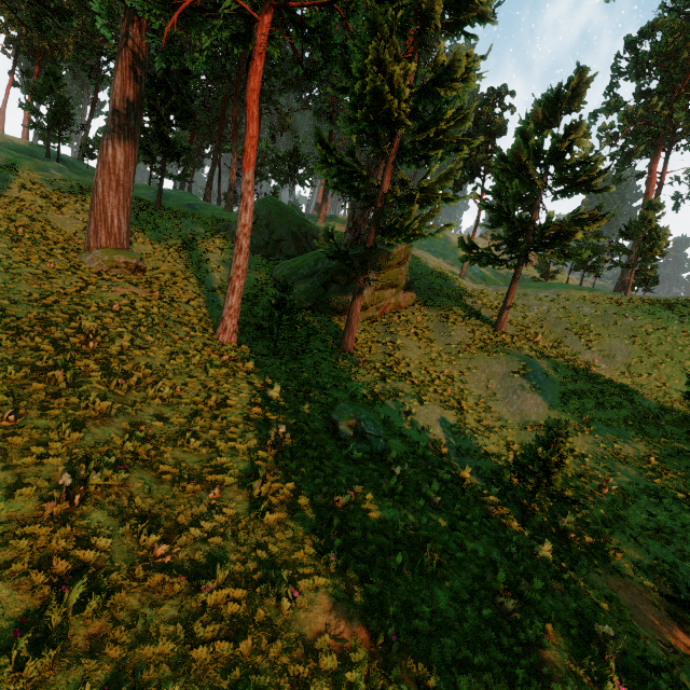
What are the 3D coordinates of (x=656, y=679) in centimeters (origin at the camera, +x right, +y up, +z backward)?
(646, -695, -716)

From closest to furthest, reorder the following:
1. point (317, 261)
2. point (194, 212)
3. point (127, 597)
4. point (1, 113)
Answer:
point (127, 597), point (317, 261), point (194, 212), point (1, 113)

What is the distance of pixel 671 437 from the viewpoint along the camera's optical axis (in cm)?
1573

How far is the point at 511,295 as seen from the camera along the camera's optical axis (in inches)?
958

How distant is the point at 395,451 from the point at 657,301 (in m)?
31.1

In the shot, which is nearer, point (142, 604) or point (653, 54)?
point (142, 604)

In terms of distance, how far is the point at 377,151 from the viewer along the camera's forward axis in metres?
17.0

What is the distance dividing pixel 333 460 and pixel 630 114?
51.7 metres

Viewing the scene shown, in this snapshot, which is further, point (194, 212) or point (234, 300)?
point (194, 212)

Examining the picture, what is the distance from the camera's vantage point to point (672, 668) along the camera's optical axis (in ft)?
25.1

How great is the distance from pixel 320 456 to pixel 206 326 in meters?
9.51

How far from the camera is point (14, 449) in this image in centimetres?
660

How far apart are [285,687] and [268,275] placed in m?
24.5

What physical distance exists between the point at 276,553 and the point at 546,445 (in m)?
9.13

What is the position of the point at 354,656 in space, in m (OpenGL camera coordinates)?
(0.14, -4.91, -5.45)

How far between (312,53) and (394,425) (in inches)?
2454

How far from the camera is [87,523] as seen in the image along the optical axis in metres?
5.93

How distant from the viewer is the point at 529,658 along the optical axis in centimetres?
657

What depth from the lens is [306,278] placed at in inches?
925

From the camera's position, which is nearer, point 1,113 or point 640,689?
point 640,689

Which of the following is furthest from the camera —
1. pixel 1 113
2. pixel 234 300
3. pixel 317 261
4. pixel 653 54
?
pixel 1 113

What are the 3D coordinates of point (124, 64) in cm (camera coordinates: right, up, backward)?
(-1069, 1362, -1673)

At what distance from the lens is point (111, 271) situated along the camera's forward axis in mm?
17625
